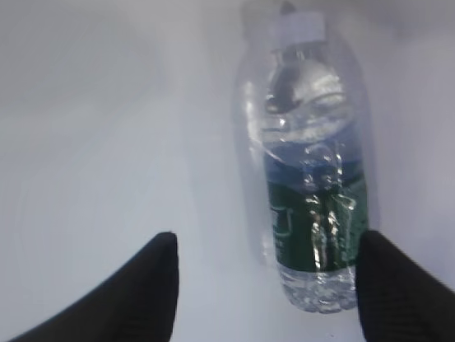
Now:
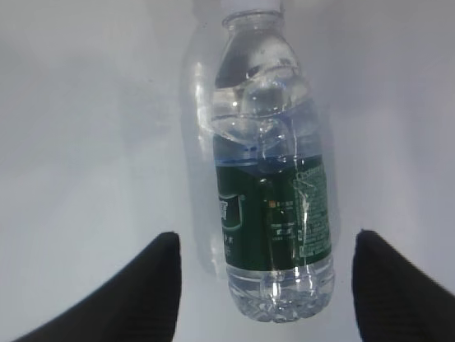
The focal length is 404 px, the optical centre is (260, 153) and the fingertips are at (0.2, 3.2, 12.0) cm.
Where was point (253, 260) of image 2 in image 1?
[301, 262]
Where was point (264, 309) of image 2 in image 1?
[309, 302]
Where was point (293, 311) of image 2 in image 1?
[336, 304]
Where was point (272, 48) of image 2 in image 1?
[317, 77]
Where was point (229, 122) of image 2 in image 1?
[278, 145]
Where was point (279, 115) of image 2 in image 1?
[323, 140]
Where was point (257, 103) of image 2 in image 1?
[303, 129]
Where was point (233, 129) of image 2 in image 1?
[281, 152]
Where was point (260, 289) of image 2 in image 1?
[306, 286]
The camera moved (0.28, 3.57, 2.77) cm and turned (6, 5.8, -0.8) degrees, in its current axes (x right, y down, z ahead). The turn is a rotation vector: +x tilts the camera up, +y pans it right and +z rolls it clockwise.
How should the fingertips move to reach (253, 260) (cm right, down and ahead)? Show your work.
Same point in image 1: (301, 262)
Lens distortion: small
With the camera's turn undone = (301, 262) rotated by (-6, -5.8, 0.8) degrees = (259, 309)
Shift in y = 309 - 260 = 49 px
Pixels from centre = 309 - 153 = 156 px
Depth = (focal length * move down - pixels from centre * move ahead) / shift = (404 * 3.57 - 156 * 2.77) / 49 = (1442.28 - 432.12) / 49 = 1010.16 / 49 = 20.6 cm
Right of the camera = (x - centre x) * depth / focal length = (253 - 260) * 20.6 / 404 = -0.4 cm
Down from the camera = (y - centre y) * depth / focal length = (260 - 153) * 20.6 / 404 = 5.5 cm
Offset = (right, down, depth) - fingertips = (-0.4, 5.5, 20.6) - (0.2, 3.2, 12.0) = (-0.6, 2.3, 8.6) cm
If I closed now, would that point be between the fingertips? no
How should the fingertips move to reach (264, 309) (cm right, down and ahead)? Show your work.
Same point in image 1: (309, 302)
Lens distortion: small
With the camera's turn undone = (309, 302) rotated by (-6, -5.8, 0.8) degrees = (267, 351)
Shift in y = 351 - 309 = 42 px
Pixels from centre = 351 - 153 = 198 px
Depth = (focal length * move down - pixels from centre * move ahead) / shift = (404 * 3.57 - 198 * 2.77) / 42 = (1442.28 - 548.46) / 42 = 893.82 / 42 = 21.3 cm
Right of the camera = (x - centre x) * depth / focal length = (264 - 260) * 21.3 / 404 = 0.2 cm
Down from the camera = (y - centre y) * depth / focal length = (309 - 153) * 21.3 / 404 = 8.2 cm
Offset = (right, down, depth) - fingertips = (0.2, 8.2, 21.3) - (0.2, 3.2, 12.0) = (0.0, 5.0, 9.3) cm
If I closed now, would that point be between the fingertips? no
